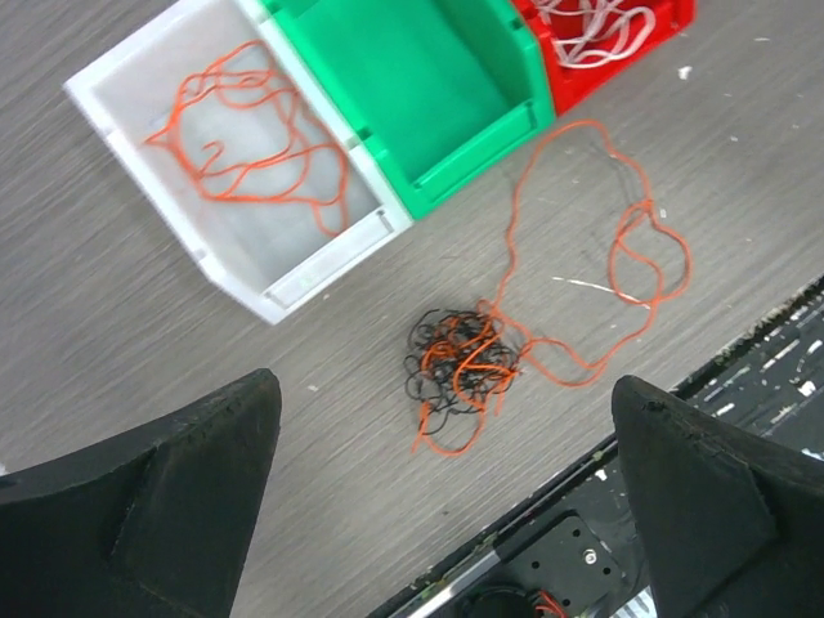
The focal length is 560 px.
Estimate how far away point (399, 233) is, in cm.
41.3
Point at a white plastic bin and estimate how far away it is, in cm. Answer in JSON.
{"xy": [262, 250], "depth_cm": 40.5}
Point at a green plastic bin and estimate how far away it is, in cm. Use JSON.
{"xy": [424, 65], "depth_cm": 40.2}
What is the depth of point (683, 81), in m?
0.42
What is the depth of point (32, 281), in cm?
40.1
